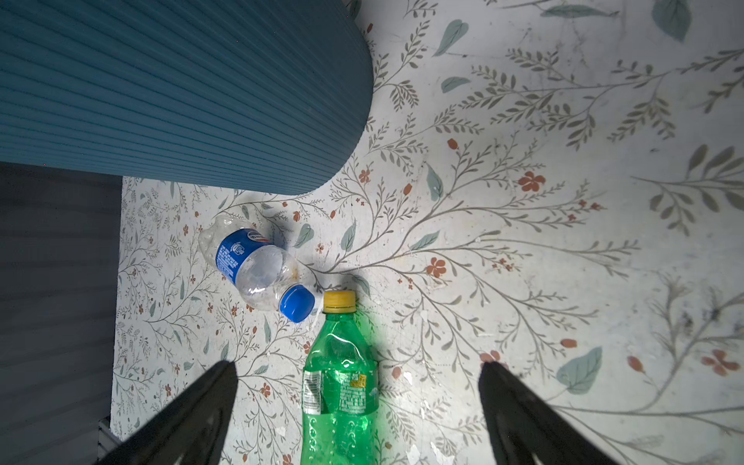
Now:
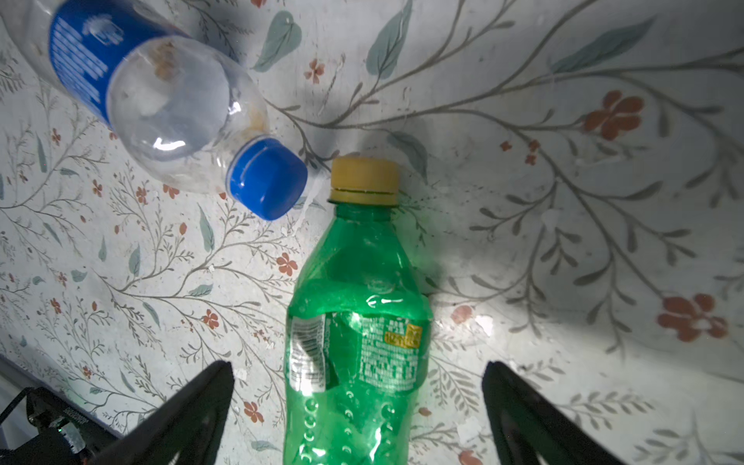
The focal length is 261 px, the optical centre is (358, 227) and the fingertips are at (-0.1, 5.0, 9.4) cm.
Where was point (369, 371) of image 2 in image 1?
[343, 404]
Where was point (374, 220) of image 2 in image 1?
[345, 320]
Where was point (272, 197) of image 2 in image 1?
[297, 311]
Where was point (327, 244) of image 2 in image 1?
[322, 334]
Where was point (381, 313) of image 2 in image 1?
[348, 370]
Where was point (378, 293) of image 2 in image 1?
[347, 359]
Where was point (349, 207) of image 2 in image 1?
[332, 314]
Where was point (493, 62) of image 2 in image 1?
[388, 245]
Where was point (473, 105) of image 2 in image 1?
[384, 263]
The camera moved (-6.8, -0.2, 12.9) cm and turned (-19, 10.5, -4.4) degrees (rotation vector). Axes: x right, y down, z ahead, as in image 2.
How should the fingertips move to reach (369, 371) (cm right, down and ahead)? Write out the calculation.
Match in image 1: (343, 404)
Lens distortion: small
Corrected for the turn = (343, 404) rotated by (19, -10.5, 4.4) degrees = (290, 298)
Disparity in x = 290 - 369 = -79 px
Pixels from centre = 290 - 358 = -68 px
Depth = (focal length · move right - pixels from centre · move ahead) / disparity = (261 · (-6.8) - (-68) · 12.9) / (-79) = (-1774.8 - (-877.2)) / (-79) = -897.6 / (-79) = 11.4 cm
Right of the camera ≈ 0.5 cm
Down from the camera ≈ 5.9 cm
From the fingertips = (right, down, depth) - fingertips = (0.5, 5.9, 11.4) - (-0.1, 5.0, 9.4) = (0.6, 0.9, 2.0) cm
Between the fingers? maybe
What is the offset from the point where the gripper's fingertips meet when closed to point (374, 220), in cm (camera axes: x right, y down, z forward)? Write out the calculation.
Match in image 1: (345, 320)
Lens distortion: small
Corrected for the turn = (345, 320) rotated by (19, -10.5, 4.4) degrees = (294, 228)
Disparity in x = 294 - 374 = -80 px
Pixels from centre = 294 - 358 = -64 px
Depth = (focal length · move right - pixels from centre · move ahead) / disparity = (261 · (-6.8) - (-64) · 12.9) / (-80) = (-1774.8 - (-825.6)) / (-80) = -949.2 / (-80) = 11.9 cm
Right of the camera = (x - centre x) · depth / focal length = (374 - 358) · 11.9 / 261 = 0.7 cm
Down from the camera = (y - centre y) · depth / focal length = (220 - 227) · 11.9 / 261 = -0.3 cm
From the fingertips = (right, down, depth) - fingertips = (0.7, -0.3, 11.9) - (-0.1, 5.0, 9.4) = (0.8, -5.3, 2.5) cm
Between the fingers? no
